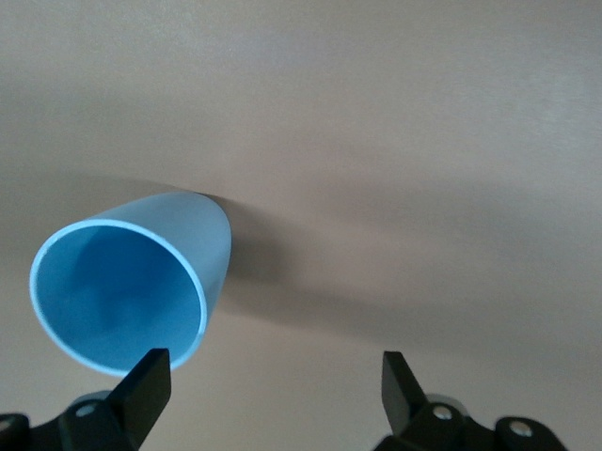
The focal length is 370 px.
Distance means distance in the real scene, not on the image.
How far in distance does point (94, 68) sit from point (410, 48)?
0.633ft

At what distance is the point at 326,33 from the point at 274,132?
0.065 m

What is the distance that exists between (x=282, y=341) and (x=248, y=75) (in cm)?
19.1

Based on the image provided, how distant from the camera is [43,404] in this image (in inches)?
12.02

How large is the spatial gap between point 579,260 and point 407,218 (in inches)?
4.99

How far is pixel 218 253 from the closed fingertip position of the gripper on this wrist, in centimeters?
6.9

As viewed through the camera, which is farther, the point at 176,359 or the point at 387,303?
the point at 387,303

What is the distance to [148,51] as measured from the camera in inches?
8.61

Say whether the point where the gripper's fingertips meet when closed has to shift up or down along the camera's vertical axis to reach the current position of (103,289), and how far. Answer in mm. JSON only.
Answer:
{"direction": "up", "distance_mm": 24}

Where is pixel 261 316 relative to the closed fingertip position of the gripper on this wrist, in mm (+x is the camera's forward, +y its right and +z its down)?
(110, -20, 7)

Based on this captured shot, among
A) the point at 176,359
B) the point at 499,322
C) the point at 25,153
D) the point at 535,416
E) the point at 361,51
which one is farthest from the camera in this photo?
the point at 535,416

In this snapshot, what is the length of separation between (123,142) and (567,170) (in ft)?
0.950

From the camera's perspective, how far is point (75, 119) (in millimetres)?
232

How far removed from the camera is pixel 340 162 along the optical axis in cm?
23.7

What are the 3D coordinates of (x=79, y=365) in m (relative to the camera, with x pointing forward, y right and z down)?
(0.292, -0.182, 0.113)

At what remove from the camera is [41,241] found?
0.260 metres

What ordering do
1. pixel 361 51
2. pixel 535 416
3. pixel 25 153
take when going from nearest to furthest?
pixel 361 51, pixel 25 153, pixel 535 416

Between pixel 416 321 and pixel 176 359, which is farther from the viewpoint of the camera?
pixel 416 321

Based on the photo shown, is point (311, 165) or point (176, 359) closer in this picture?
point (176, 359)

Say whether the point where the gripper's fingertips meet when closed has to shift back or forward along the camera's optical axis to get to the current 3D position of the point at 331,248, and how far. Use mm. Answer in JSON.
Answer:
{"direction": "forward", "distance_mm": 92}

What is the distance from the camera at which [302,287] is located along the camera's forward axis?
26.5 cm

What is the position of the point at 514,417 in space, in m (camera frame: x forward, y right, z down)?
(0.102, 0.060, 0.054)

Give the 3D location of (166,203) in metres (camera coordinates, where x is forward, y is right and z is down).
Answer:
(0.198, -0.074, -0.013)

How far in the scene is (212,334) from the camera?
0.280 metres

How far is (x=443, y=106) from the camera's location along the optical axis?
22.4 centimetres

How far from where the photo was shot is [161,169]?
0.792 feet

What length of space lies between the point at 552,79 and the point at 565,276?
0.446ft
